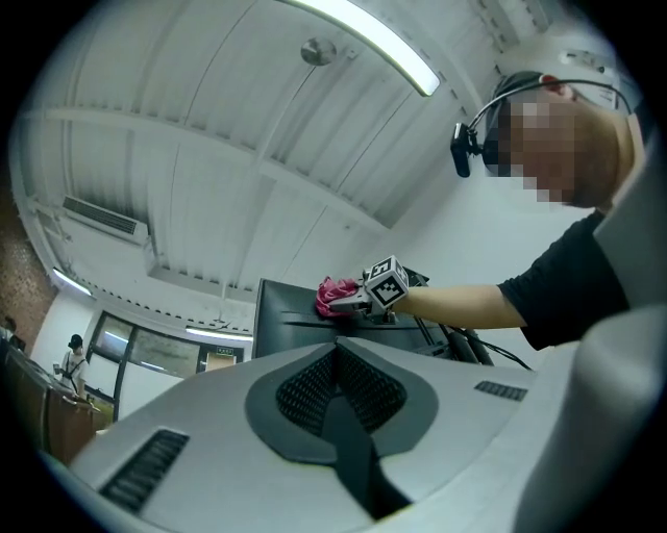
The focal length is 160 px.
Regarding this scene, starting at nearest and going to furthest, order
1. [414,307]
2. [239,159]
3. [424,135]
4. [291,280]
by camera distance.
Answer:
[414,307] → [239,159] → [424,135] → [291,280]

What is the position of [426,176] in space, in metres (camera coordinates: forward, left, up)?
(1.415, -0.990, 0.960)

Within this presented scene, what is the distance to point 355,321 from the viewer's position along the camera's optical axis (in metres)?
0.392

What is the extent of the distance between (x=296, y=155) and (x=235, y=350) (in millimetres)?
3656

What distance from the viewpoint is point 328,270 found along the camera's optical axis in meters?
2.209

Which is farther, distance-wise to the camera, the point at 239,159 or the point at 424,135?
the point at 424,135

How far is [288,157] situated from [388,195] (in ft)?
3.548

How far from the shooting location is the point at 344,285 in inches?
14.86

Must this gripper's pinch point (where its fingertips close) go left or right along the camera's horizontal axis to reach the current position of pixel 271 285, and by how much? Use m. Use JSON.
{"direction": "left", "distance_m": 0.158}

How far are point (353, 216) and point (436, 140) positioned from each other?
1.223 metres

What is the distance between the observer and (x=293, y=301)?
34.6cm

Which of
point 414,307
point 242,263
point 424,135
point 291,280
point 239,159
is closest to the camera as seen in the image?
point 414,307

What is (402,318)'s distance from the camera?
525 millimetres

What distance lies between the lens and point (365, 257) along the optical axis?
6.408 feet

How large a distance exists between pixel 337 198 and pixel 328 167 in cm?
29.7

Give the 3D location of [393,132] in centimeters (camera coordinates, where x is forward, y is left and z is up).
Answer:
(113.3, -53.8, 121.8)

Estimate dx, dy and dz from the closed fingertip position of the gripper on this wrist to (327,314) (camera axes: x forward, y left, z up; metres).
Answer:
(0.236, 0.023, -0.059)

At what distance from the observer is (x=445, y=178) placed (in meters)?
1.235

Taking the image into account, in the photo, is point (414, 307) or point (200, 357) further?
point (200, 357)

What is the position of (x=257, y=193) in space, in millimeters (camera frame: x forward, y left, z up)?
(1284, 702, 666)

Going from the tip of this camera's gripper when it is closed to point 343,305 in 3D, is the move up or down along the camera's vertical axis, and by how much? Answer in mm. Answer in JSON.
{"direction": "down", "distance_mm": 36}

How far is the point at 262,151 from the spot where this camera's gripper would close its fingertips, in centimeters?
126.4

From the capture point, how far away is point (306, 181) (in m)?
1.198

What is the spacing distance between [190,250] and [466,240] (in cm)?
275.3

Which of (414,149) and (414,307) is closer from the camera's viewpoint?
(414,307)

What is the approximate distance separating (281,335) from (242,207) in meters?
1.491

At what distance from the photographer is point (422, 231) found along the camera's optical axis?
4.510 feet
